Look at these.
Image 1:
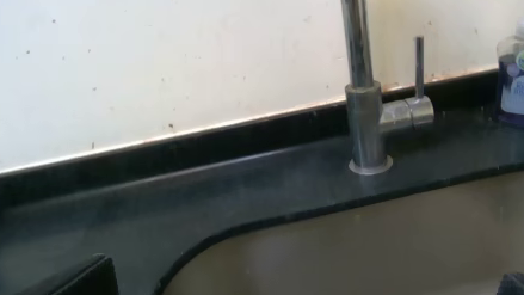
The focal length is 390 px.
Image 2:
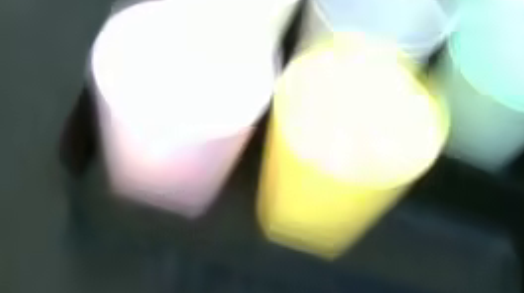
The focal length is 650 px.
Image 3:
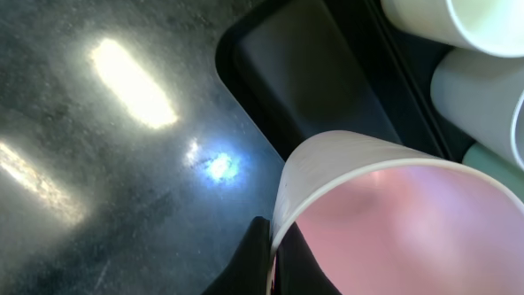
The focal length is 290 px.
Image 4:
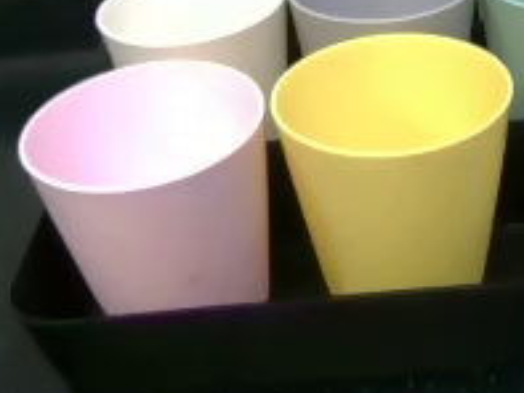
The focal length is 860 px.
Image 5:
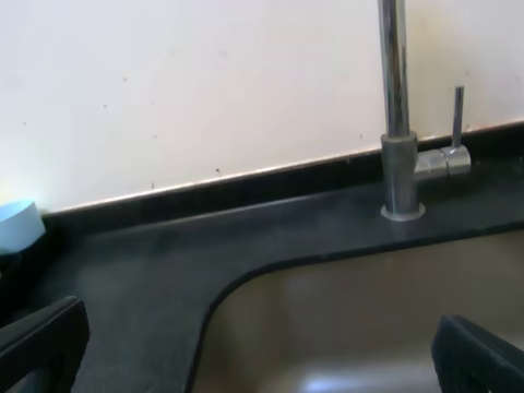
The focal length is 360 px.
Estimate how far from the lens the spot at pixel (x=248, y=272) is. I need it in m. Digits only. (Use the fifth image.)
0.38
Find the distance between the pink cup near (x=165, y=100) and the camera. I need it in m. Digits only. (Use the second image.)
0.30
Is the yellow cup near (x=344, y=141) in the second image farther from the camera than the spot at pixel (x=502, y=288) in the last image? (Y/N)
N.
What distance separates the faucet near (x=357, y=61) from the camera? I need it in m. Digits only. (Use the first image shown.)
0.37
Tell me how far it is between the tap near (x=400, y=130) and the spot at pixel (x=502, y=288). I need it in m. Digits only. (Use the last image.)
0.20
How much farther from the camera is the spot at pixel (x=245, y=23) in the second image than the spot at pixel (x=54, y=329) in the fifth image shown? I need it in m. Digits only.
0.25
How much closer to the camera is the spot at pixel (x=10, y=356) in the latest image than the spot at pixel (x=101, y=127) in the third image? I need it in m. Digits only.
0.13
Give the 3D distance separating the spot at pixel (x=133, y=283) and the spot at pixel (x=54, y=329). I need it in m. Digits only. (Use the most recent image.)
0.35
